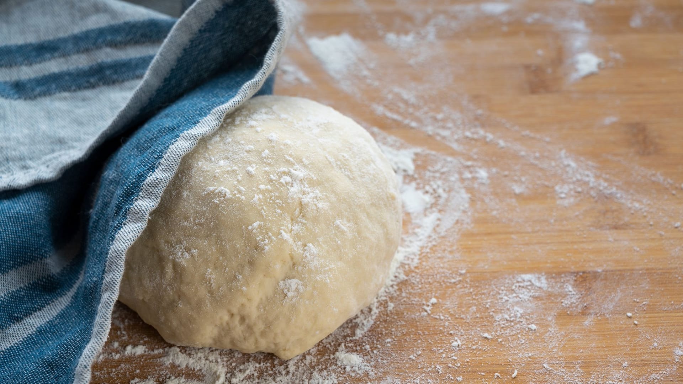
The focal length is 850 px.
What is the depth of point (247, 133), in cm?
53.5
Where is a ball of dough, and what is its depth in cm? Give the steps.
Position in the image: (267, 233)
Edges: (152, 325), (375, 145)
Size in pixels = sqrt((375 - 152)^2 + (325 - 145)^2) = 287 px
Physical size: about 17.5 cm
Distance from the camera = focal length * physical size / size in pixels = 850 * 17.5 / 287 = 51.8 cm
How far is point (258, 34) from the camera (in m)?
0.575
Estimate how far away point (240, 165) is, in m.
0.520
